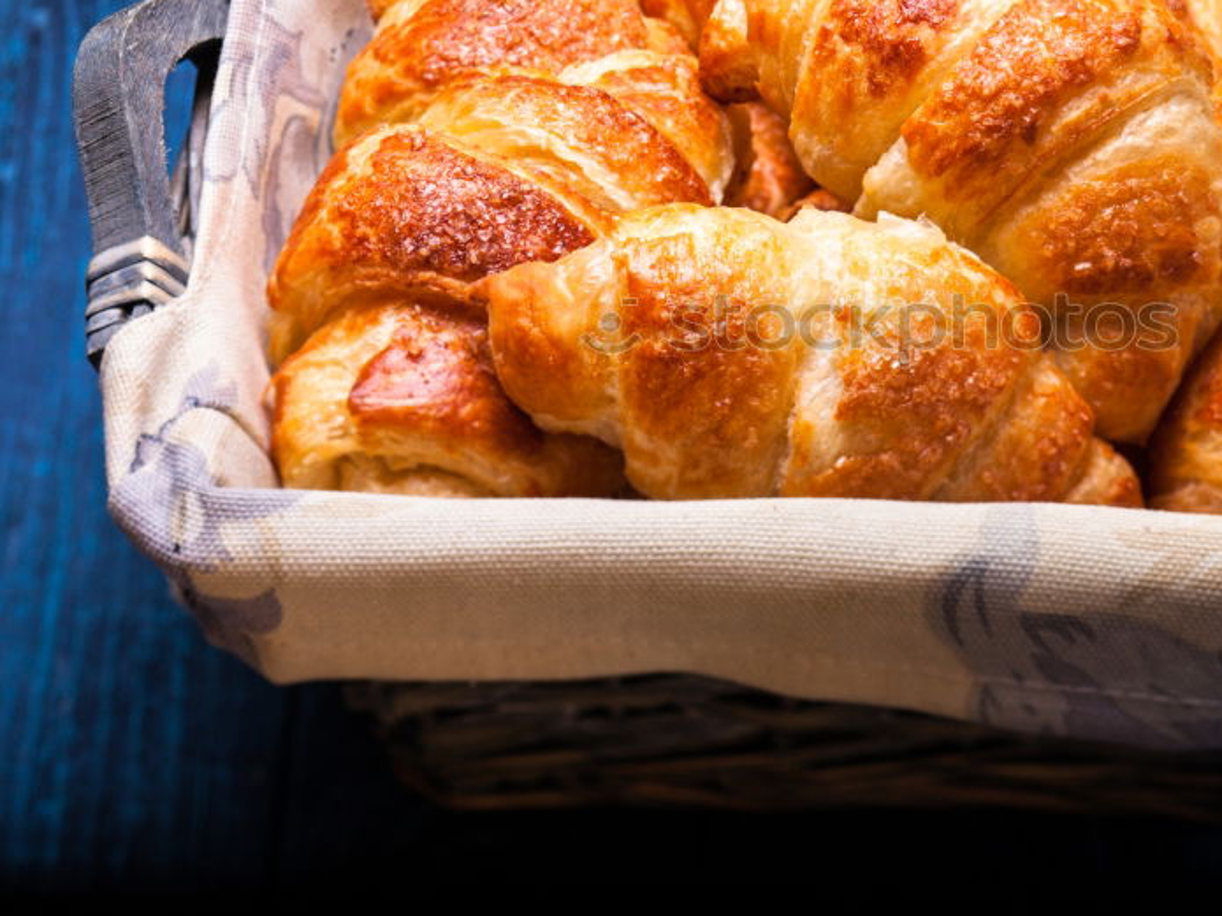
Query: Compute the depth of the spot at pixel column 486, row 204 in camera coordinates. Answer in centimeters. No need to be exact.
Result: 45 centimeters.
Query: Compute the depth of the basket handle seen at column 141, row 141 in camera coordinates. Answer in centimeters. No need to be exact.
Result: 46 centimeters.
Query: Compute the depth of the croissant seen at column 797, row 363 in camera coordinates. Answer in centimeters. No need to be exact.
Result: 43 centimeters.
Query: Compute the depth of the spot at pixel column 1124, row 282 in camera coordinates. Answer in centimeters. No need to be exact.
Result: 45 centimeters.
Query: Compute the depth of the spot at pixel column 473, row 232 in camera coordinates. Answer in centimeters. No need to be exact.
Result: 45 centimeters.
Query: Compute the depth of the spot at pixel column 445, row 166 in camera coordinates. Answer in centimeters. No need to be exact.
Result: 45 centimeters.
